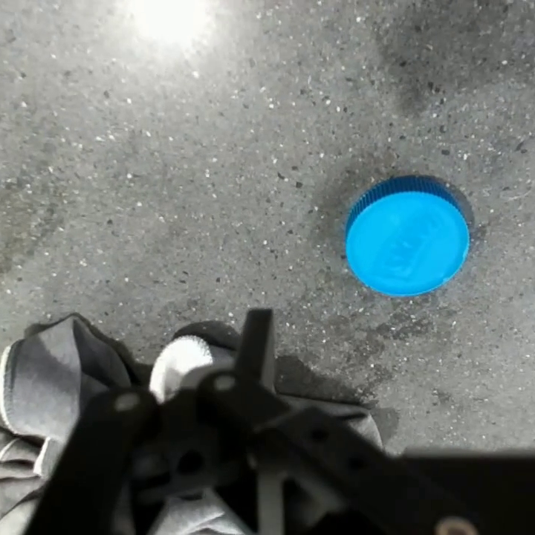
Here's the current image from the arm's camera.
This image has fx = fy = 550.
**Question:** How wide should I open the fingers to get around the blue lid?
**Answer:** 0.072 m.

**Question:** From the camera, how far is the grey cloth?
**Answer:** 0.348 m.

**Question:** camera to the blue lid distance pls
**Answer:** 0.315 m.

